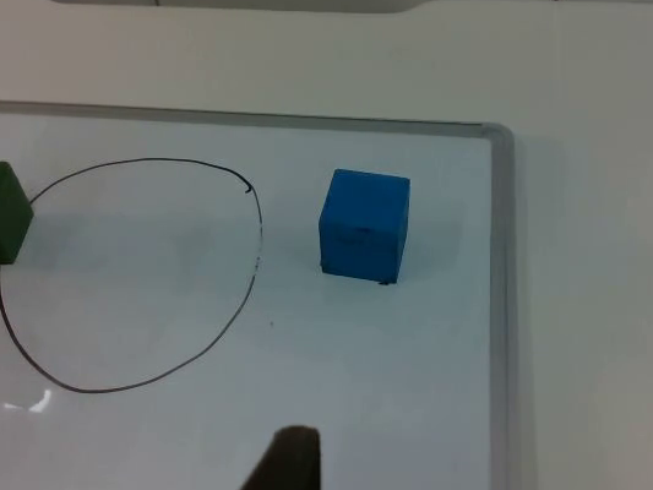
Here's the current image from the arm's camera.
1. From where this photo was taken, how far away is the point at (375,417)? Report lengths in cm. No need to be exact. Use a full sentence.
From the lens, the point at (375,417) is about 41 centimeters away.
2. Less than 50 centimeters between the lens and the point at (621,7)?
No.
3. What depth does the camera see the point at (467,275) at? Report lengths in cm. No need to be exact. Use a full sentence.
The depth of the point at (467,275) is 48 centimeters.
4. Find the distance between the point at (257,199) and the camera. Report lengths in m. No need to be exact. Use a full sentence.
Looking through the camera, the point at (257,199) is about 0.54 meters away.
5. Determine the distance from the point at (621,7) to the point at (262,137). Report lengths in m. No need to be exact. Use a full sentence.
The straight-line distance between the point at (621,7) and the point at (262,137) is 0.37 meters.
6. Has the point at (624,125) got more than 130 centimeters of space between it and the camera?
No.
